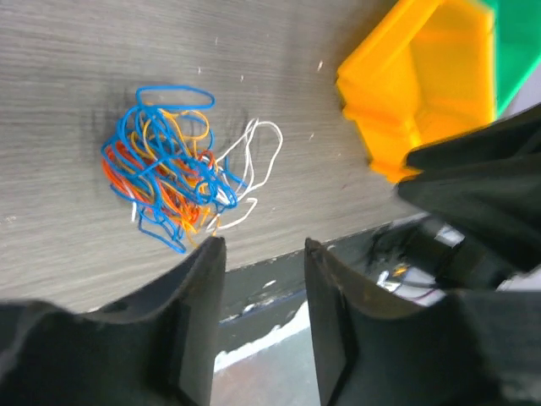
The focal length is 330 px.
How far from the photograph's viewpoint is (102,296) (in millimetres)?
243

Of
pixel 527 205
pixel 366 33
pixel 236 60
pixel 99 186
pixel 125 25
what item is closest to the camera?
pixel 527 205

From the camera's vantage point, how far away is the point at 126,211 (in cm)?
23.0

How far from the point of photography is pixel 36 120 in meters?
0.18

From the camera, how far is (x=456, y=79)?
33.5 cm

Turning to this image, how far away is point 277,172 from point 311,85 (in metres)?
0.08

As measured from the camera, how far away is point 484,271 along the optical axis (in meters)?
0.41

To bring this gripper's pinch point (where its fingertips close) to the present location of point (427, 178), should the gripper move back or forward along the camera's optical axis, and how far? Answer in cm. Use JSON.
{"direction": "forward", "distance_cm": 3.6}

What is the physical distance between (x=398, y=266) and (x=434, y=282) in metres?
0.07

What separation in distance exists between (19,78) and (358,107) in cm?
24.7

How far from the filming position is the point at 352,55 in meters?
0.27

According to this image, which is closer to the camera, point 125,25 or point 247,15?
point 125,25

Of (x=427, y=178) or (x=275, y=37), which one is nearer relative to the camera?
(x=427, y=178)

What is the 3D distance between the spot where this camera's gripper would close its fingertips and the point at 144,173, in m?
0.10

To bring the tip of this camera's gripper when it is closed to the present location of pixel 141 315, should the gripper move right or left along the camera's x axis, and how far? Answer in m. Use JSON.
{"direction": "left", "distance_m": 0.022}

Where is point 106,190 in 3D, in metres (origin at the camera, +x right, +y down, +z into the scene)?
(-0.108, -0.009, 0.216)

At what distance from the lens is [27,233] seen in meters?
0.20

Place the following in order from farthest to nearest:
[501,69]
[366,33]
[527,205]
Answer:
[501,69] > [366,33] > [527,205]

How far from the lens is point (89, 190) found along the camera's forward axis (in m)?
0.21

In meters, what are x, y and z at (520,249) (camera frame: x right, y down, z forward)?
(0.136, 0.025, 0.179)

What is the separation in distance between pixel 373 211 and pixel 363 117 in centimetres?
17.0

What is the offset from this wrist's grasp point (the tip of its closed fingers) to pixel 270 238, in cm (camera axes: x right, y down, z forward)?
(0.2, 1.6, 18.2)

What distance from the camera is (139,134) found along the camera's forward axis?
0.651 feet

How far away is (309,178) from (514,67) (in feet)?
0.92

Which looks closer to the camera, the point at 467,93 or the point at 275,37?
the point at 275,37

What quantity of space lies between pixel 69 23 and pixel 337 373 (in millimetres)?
204

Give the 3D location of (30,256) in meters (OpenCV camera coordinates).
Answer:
(-0.149, 0.032, 0.203)
